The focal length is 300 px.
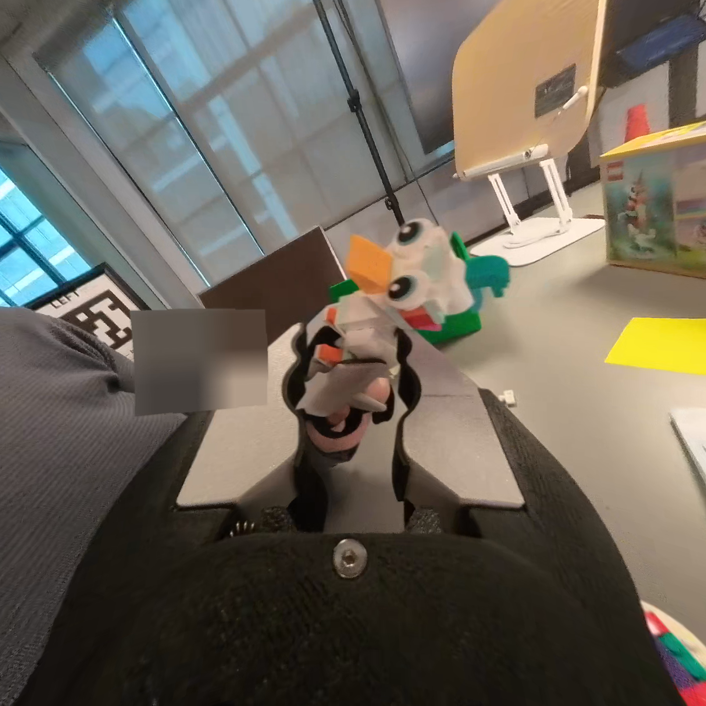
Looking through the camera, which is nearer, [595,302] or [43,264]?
[595,302]

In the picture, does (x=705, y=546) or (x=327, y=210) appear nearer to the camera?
(x=705, y=546)

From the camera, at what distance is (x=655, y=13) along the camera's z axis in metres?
1.07

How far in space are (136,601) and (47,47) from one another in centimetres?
394.3

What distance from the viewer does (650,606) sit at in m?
0.15

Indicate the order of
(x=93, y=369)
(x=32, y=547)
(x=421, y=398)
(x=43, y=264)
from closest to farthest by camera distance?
(x=421, y=398) → (x=32, y=547) → (x=93, y=369) → (x=43, y=264)

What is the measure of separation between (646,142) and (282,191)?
2.91 meters

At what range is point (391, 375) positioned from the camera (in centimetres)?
43.7

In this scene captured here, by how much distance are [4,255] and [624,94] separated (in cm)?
545.7

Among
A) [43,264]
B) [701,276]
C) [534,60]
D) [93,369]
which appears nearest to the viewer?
[93,369]

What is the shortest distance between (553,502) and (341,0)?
130.64 inches

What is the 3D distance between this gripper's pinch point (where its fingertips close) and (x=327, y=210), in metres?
2.99

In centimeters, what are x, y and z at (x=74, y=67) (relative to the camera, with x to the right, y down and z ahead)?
(-219.2, -225.0, 233.4)

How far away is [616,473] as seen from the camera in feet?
0.69

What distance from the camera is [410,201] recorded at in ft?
8.88

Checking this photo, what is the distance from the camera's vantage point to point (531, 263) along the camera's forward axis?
0.53 metres

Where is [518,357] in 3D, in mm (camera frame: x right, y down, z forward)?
(197, 6, 353)

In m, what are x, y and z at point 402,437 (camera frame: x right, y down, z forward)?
(0.013, 0.022, 0.078)

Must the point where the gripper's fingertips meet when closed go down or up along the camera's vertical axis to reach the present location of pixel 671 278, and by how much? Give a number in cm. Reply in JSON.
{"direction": "up", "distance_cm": 7.1}

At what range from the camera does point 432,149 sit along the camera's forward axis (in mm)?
1327

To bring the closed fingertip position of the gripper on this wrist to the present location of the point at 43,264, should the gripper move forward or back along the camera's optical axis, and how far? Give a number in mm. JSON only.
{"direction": "forward", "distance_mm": 2796}

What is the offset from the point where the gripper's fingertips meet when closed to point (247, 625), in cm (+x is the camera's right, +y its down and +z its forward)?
(-1.5, 5.3, -11.0)

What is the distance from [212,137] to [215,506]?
10.956 feet

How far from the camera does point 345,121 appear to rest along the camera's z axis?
2.47m

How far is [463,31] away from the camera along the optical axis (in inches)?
44.72

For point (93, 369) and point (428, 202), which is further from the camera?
point (428, 202)

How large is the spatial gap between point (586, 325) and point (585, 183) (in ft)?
5.12
